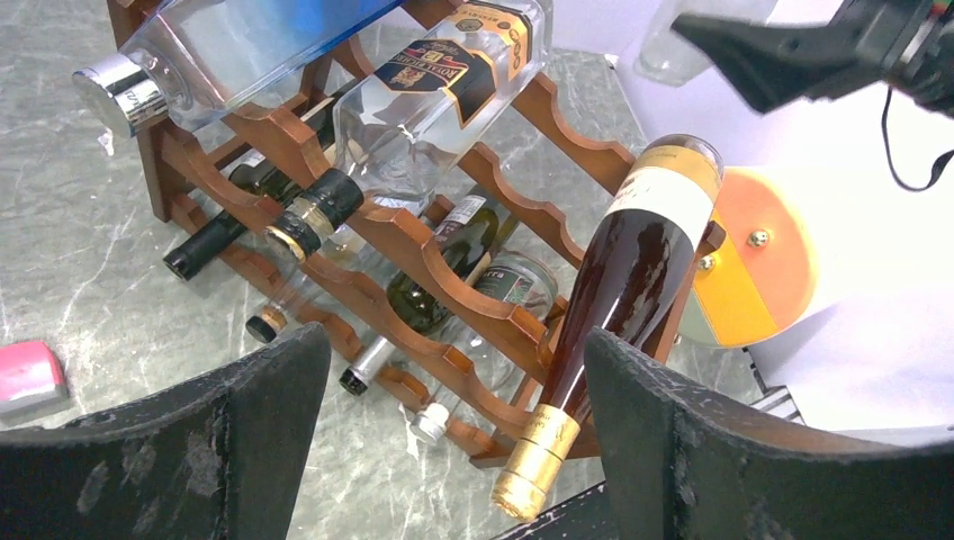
Query: A guess about which side of the pale silver cap at x=120, y=95 the black cap at x=352, y=383 is on turned out incorrect. Which side was guessed, left or right?
Result: left
Query: Scanning this photo from top to bottom, which of the black cap at x=352, y=383 or the pale silver cap at x=120, y=95 do you reach last?
Result: the black cap
Query: If the pale silver cap at x=120, y=95 were moved to exactly where the black cap at x=352, y=383 is, would it look smaller in the photo?
Result: yes
Query: From the camera's view, which side of the pale silver cap at x=120, y=95, left or right, is nearer to the gripper?
Result: right
